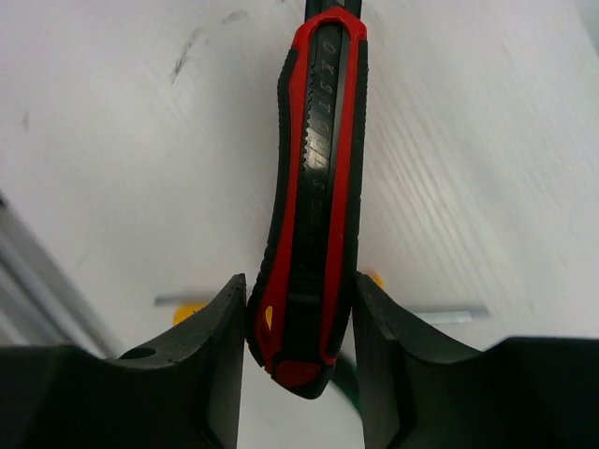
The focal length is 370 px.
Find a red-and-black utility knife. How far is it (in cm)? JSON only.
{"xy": [302, 289], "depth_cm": 12.7}
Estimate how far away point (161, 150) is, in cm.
18.2
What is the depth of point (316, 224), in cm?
12.6
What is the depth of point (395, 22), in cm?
16.3
